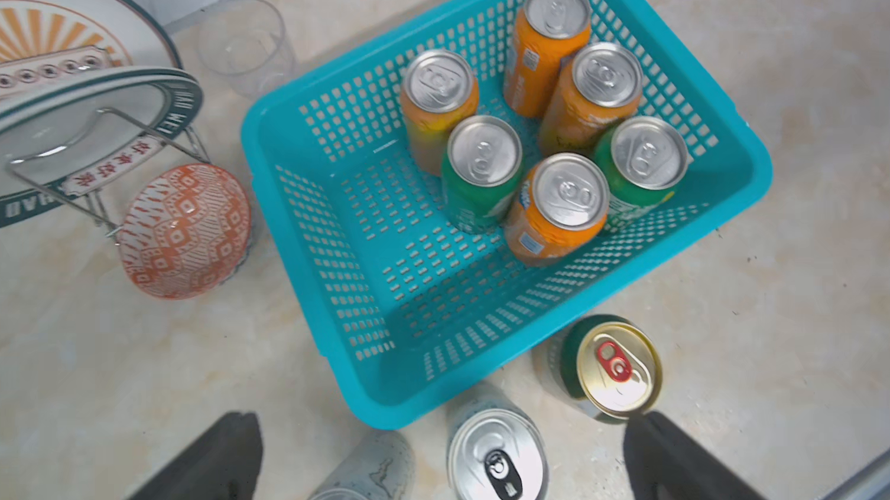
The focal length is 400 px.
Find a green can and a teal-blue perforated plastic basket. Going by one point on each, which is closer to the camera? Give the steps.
Green can: pixel (481, 166), depth: about 29.2 cm
Teal-blue perforated plastic basket: pixel (422, 303), depth: about 37.4 cm
Compare the depths: 29.2 < 37.4
Closer: green can
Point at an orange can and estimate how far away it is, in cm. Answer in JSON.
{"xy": [552, 23], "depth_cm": 32.3}
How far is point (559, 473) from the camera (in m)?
0.331
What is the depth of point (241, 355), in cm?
36.7
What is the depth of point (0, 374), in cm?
37.1
